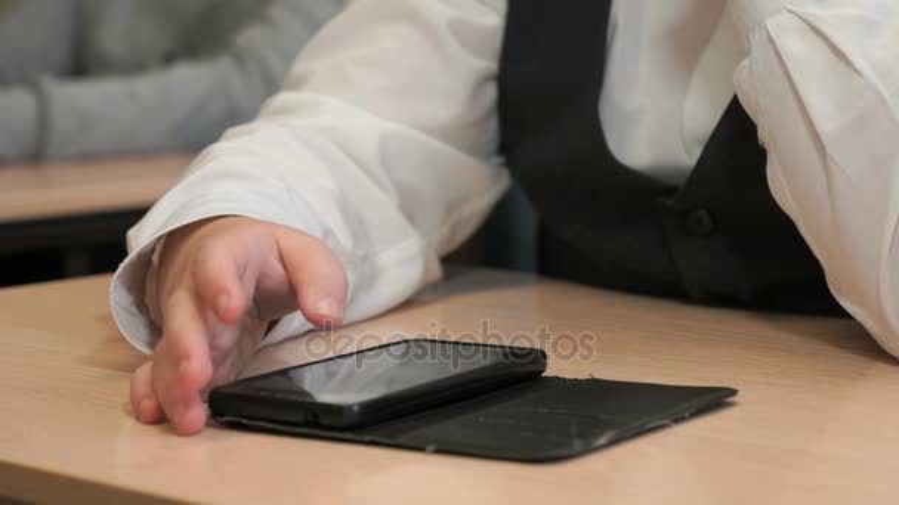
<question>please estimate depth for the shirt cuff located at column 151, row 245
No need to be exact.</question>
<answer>In camera coordinates, the shirt cuff located at column 151, row 245 has a depth of 0.93 metres.</answer>
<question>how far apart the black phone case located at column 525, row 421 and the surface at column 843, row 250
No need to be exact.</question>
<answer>The segment joining the black phone case located at column 525, row 421 and the surface at column 843, row 250 has a length of 0.22 metres.</answer>
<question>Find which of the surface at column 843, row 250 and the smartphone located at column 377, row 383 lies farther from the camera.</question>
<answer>Of the surface at column 843, row 250 and the smartphone located at column 377, row 383, the one sitting further away is the surface at column 843, row 250.</answer>
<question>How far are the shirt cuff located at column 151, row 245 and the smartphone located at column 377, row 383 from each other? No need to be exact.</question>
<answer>distance from the shirt cuff located at column 151, row 245 to the smartphone located at column 377, row 383 is roughly 0.20 metres</answer>
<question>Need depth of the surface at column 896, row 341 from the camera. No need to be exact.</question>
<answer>Along the camera's viewing axis, the surface at column 896, row 341 is 0.88 metres out.</answer>
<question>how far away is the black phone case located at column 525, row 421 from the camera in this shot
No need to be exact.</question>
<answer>The distance between the lens and the black phone case located at column 525, row 421 is 0.74 metres.</answer>
